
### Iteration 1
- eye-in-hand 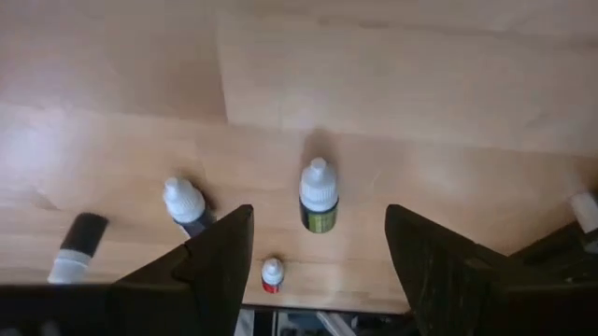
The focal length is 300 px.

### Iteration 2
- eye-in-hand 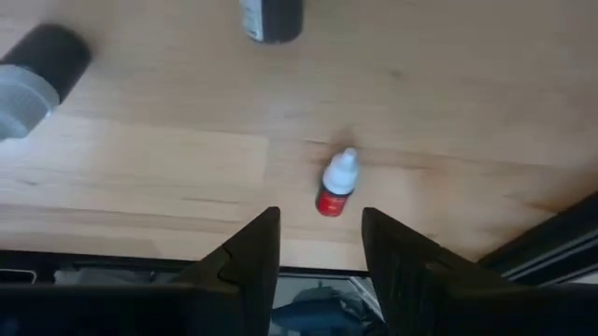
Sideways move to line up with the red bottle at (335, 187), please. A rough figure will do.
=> Right 1cm.
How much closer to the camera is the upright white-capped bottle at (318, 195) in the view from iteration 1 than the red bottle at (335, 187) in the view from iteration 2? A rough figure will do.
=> 3cm.

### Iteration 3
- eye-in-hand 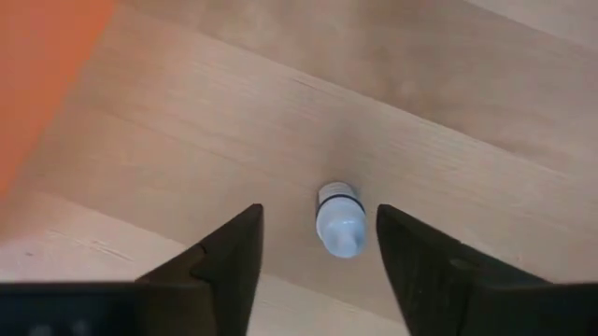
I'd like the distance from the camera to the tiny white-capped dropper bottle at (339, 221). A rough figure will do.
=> 10cm.

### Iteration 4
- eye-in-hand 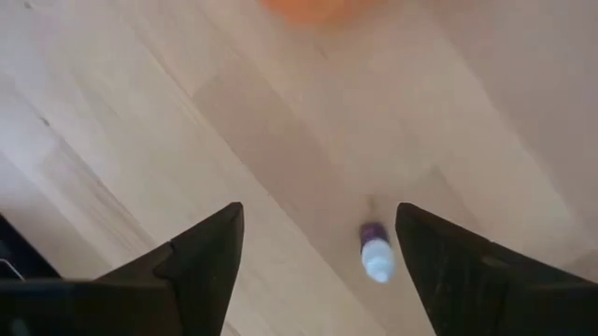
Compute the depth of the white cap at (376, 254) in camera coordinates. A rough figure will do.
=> 17cm.

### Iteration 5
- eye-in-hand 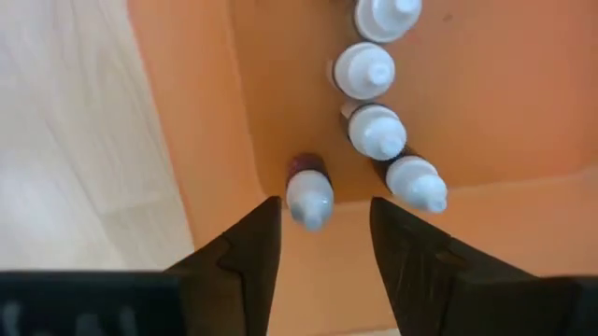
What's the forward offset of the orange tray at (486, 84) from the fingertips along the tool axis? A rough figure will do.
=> 5cm.

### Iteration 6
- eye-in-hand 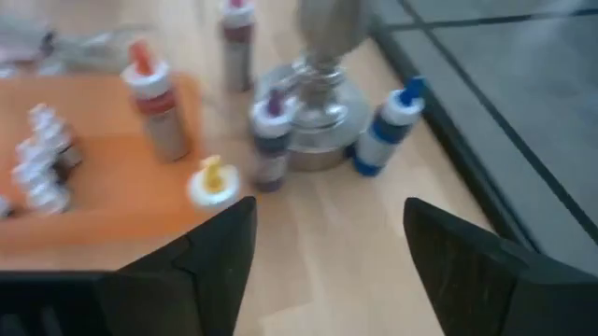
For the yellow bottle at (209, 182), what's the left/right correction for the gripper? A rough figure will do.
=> Left 6cm.
